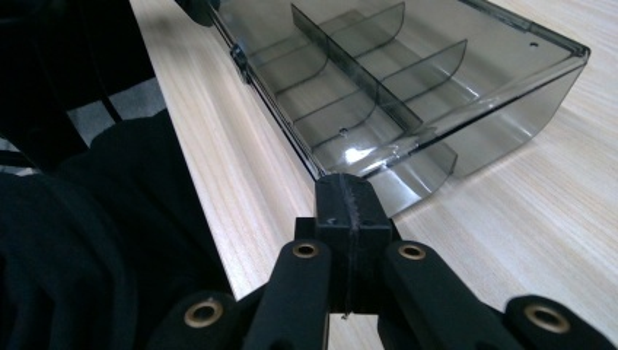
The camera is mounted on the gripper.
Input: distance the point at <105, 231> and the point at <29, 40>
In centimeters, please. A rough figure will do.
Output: approx. 21 centimeters
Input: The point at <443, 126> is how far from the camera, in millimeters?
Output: approx. 129 millimeters
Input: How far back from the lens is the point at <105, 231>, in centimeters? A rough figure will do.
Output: approx. 23 centimeters
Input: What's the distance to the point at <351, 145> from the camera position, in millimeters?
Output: approx. 182 millimeters
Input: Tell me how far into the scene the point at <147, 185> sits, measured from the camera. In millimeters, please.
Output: approx. 276 millimeters
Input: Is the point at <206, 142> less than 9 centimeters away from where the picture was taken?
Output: no
